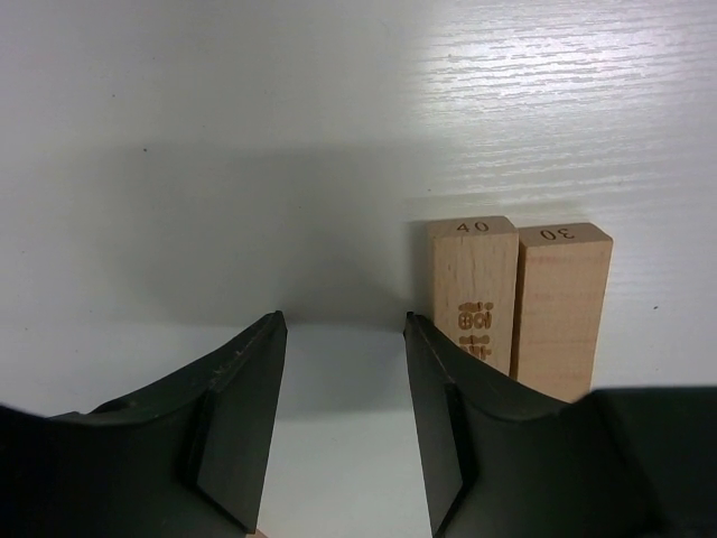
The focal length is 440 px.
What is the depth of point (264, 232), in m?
0.14
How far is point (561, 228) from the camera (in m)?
0.13
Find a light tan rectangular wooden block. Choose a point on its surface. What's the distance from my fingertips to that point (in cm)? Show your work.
Where the fingertips would meet: at (342, 324), depth ~ 14.9 cm
Light tan rectangular wooden block: at (474, 251), depth ~ 12.7 cm
Forward = object depth - fingertip depth = 12.7 - 14.9 = -2.2 cm
Right of the fingertips ~ 3.9 cm
Down from the fingertips ~ -2.4 cm
Total distance = sqrt(forward**2 + right**2 + down**2) = sqrt((-2.2)**2 + 3.9**2 + (-2.4)**2) = 5.1 cm
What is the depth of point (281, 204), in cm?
13.4
